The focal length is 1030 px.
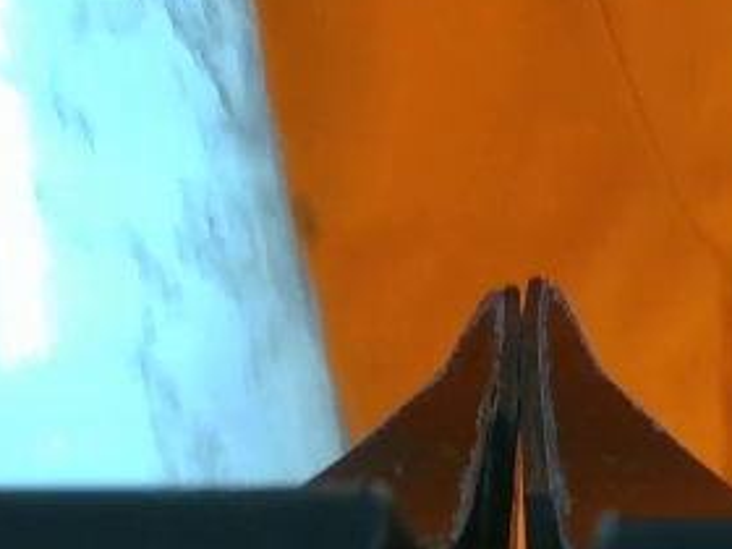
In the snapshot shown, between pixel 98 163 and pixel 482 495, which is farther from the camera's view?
pixel 98 163

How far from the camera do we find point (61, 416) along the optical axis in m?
0.221

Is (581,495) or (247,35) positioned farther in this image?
(247,35)

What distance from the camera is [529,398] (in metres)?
0.100

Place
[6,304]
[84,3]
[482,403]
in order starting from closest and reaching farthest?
[482,403], [84,3], [6,304]

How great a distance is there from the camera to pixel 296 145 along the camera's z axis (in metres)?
0.199

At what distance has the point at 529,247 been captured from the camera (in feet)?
0.695

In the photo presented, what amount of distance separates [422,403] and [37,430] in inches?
5.55

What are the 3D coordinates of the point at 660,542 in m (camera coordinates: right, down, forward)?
(0.009, 0.009, 0.033)

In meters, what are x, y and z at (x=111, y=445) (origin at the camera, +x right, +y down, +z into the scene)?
(-0.051, 0.035, 0.226)

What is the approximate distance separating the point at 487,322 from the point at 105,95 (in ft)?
0.329

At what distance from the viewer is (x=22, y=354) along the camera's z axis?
214 millimetres

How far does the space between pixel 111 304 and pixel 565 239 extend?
0.092m

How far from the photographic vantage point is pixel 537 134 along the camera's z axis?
201 mm

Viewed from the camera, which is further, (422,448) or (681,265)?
(681,265)

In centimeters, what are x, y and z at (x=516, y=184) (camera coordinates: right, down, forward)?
(3.0, -1.8, 20.5)

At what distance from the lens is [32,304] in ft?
0.688

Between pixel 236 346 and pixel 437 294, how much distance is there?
43 mm

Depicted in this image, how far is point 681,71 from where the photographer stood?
7.92 inches

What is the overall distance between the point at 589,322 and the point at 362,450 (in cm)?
14.1

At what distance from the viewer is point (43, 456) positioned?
0.224 m

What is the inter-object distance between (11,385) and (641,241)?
0.428 ft

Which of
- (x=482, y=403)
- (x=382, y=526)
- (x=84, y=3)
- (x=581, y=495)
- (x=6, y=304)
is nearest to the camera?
(x=382, y=526)
